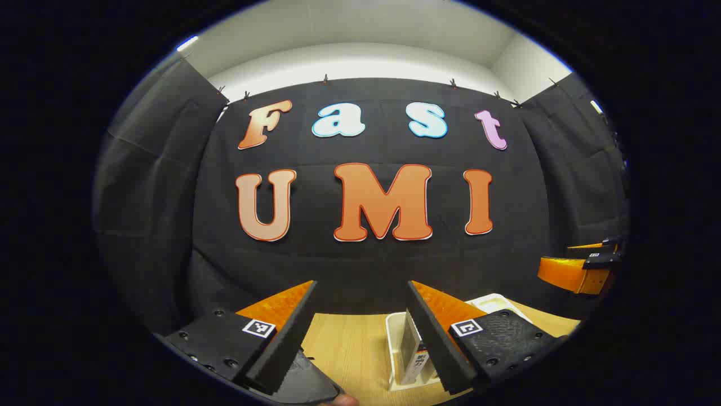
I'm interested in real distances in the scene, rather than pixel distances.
Straight-line distance, pixel (226, 115) to pixel (410, 182): 1.082 meters.
The distance from the camera to pixel (370, 202) is 0.671 meters.
Along the camera's viewing axis, pixel (239, 166) is 0.685 meters out.
Pixel (226, 115) lies at roughly 0.695 meters from the camera.
A string stretched from pixel (356, 281) to pixel (370, 202) would measure 0.363 meters.
The depth of pixel (362, 232) is 0.668 meters.
In camera coordinates, pixel (356, 281) has a depth of 0.671 meters.
From the viewpoint of this photo, pixel (410, 182) is 0.667 meters away.
